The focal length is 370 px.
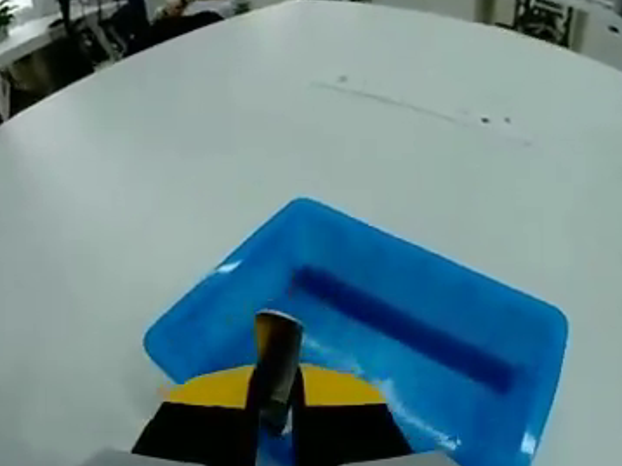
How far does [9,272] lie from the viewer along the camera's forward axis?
23.8 cm

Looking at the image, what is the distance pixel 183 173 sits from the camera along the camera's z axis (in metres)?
0.328

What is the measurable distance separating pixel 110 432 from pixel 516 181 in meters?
0.369

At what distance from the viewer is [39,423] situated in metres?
0.156

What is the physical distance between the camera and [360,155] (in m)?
0.340

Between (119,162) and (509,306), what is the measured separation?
0.372 m

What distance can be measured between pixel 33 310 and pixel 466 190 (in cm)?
36.4

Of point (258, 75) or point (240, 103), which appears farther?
point (258, 75)

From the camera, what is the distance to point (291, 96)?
43.5 cm

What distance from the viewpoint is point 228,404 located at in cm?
8.2

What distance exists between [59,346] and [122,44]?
7.324 feet

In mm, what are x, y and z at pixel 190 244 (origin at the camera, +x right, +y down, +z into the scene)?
(-90, 10, 265)

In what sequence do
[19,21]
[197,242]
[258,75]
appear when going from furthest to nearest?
[19,21] → [258,75] → [197,242]

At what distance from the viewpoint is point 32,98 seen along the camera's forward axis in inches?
65.18

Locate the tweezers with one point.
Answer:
[271,359]

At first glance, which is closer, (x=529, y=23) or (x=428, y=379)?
(x=428, y=379)

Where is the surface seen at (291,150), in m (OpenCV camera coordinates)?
(-0.019, -0.080, 0.350)

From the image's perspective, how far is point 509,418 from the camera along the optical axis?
15.0 cm
